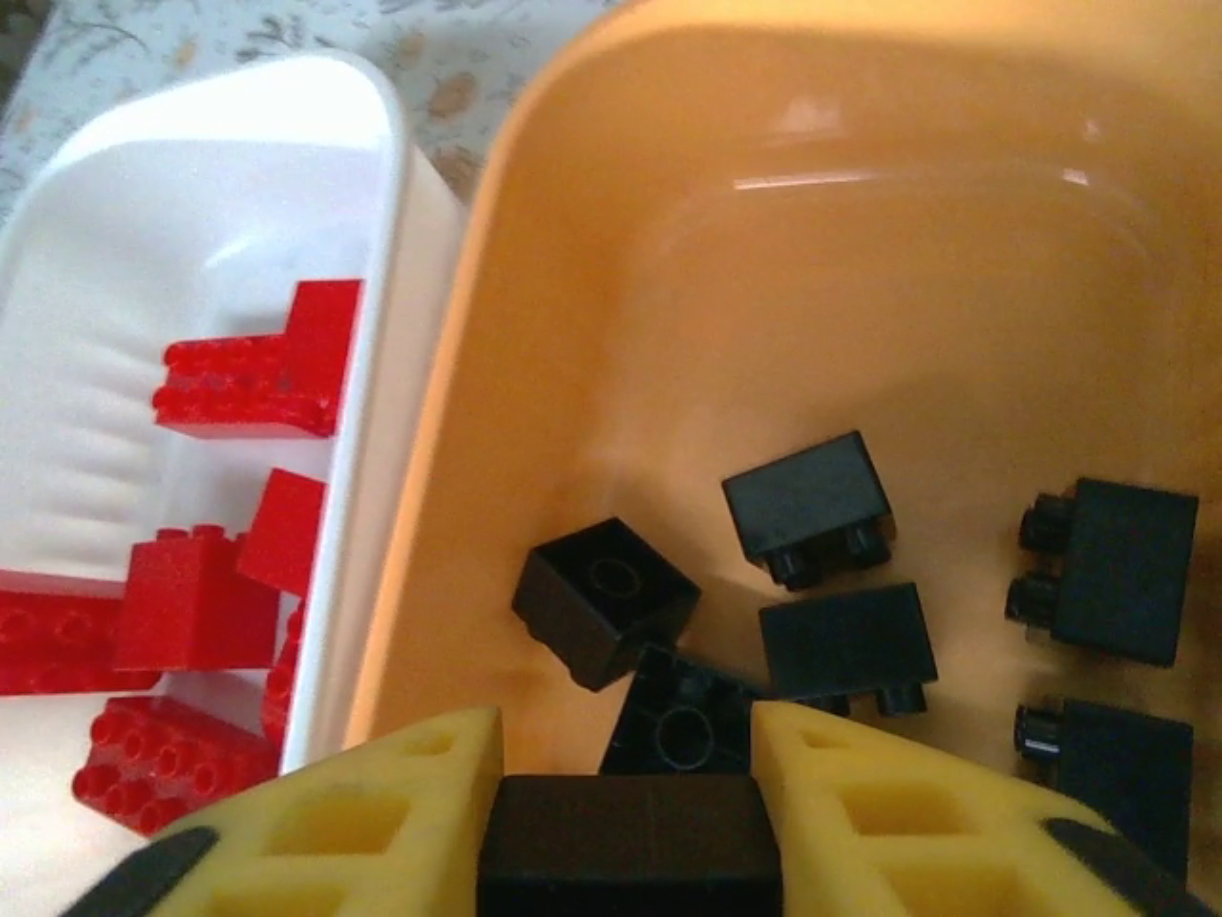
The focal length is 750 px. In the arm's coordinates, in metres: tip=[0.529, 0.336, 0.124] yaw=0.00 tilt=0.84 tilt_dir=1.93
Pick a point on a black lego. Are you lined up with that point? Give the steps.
Black lego: at (631, 851)
Spot straight below the gripper: (626, 742)
Error right in the picture ~ 0.006 m
Error up in the picture ~ -0.009 m
Picture right, in the arm's axes = (cos(yaw), sin(yaw)) = (cos(0.00), sin(0.00)) = (1.000, 0.000)
Picture up, in the arm's axes = (-sin(yaw), cos(yaw)) = (0.000, 1.000)
Move = error right * picture right + error up * picture up = 0.006 * (1.000, 0.000) + (-0.009) * (0.000, 1.000) = (0.006, -0.009) m
New position = tip + move = (0.529, 0.336) + (0.006, -0.009) = (0.535, 0.327) m
Distance to move = sqrt(0.006**2 + (-0.009)**2) = 0.011 m
Lined up (within 0.02 m)? 0.011 < 0.02, so yes
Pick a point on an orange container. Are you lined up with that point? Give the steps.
Orange container: at (860, 191)
Spot straight below the gripper: (626, 742)
Error right in the picture ~ 0.037 m
Error up in the picture ~ 0.136 m
Picture right, in the arm's axes = (cos(yaw), sin(yaw)) = (cos(0.00), sin(0.00)) = (1.000, 0.000)
Picture up, in the arm's axes = (-sin(yaw), cos(yaw)) = (0.000, 1.000)
Move = error right * picture right + error up * picture up = 0.037 * (1.000, 0.000) + 0.136 * (0.000, 1.000) = (0.037, 0.136) m
New position = tip + move = (0.529, 0.336) + (0.037, 0.136) = (0.566, 0.472) m
Distance to move = sqrt(0.037**2 + 0.136**2) = 0.141 m
Lined up (within 0.02 m)? 0.141 >= 0.02, so no
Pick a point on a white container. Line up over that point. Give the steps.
White container: at (228, 172)
Spot straight below the gripper: (626, 742)
Error right in the picture ~ -0.164 m
Error up in the picture ~ 0.182 m
Picture right, in the arm's axes = (cos(yaw), sin(yaw)) = (cos(0.00), sin(0.00)) = (1.000, 0.000)
Picture up, in the arm's axes = (-sin(yaw), cos(yaw)) = (0.000, 1.000)
Move = error right * picture right + error up * picture up = -0.164 * (1.000, 0.000) + 0.182 * (0.000, 1.000) = (-0.164, 0.182) m
New position = tip + move = (0.529, 0.336) + (-0.164, 0.182) = (0.365, 0.518) m
Distance to move = sqrt((-0.164)**2 + 0.182**2) = 0.245 m
Lined up before moving (within 0.02 m)? 0.245 >= 0.02, so no
